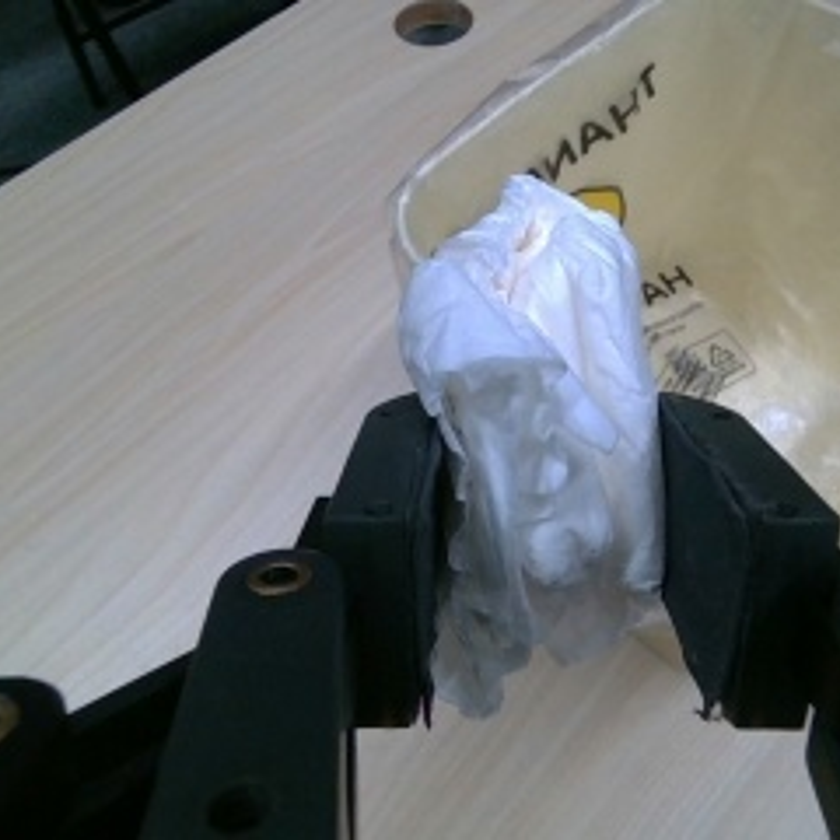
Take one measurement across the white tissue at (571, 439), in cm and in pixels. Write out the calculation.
Physical size ≈ 2.6 cm
Edge pixels: (450, 451), (655, 431)
Apparent size = √((655 − 450)² + (451 − 431)²) = 206 px
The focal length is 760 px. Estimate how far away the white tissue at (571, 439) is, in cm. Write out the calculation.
Depth = focal length × physical size ÷ apparent size = 760 × 2.6 ÷ 206 = 9.6 cm
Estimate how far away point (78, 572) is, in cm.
30.6
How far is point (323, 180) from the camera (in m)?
0.41
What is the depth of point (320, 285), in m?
0.37
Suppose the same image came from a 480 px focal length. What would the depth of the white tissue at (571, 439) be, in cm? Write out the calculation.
Depth = focal length × physical size ÷ apparent size = 480 × 2.6 ÷ 206 = 6.1 cm
